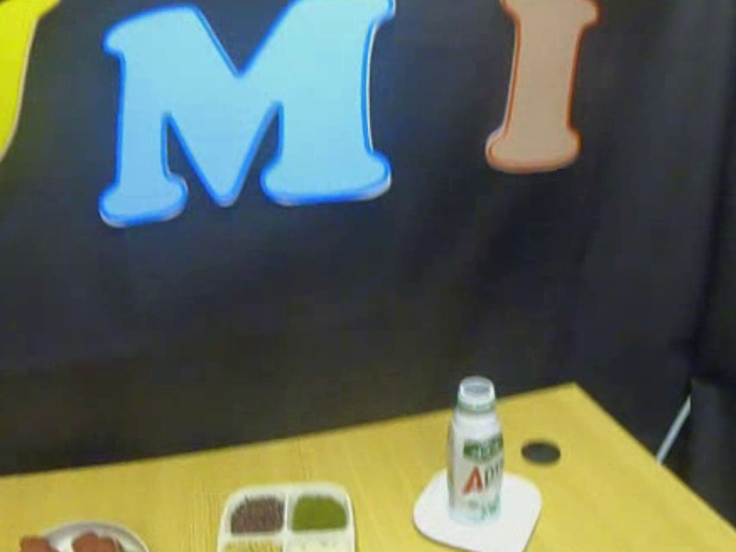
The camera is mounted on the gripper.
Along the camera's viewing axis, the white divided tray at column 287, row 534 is 53.6 cm out.
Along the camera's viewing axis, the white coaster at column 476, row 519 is 53.5 cm out.
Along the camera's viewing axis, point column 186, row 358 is 64.4 cm out.
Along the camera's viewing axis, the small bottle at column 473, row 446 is 49.8 cm out.
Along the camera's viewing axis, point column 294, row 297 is 65.6 cm out.
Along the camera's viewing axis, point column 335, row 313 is 67.8 cm out.
